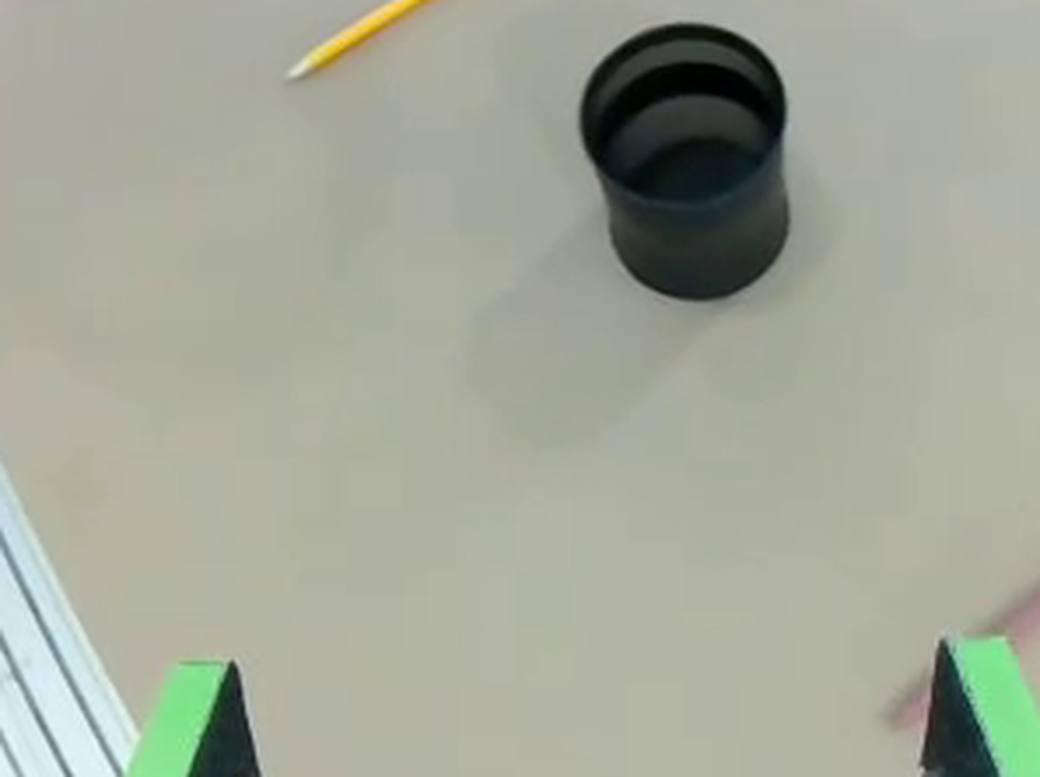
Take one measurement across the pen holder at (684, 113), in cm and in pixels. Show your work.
Physical span ≈ 12.0 cm
Edges: (682, 26), (682, 299)
Span in pixels = 299 - 26 = 273 px
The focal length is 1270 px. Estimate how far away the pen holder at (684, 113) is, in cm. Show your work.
Depth = focal length × physical span / span in pixels = 1270 × 12.0 / 273 = 55.8 cm
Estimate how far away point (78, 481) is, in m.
0.589
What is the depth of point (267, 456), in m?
0.577
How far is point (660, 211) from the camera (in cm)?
48.6
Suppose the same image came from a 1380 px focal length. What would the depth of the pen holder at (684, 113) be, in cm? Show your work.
Depth = focal length × physical span / span in pixels = 1380 × 12.0 / 273 = 60.7 cm
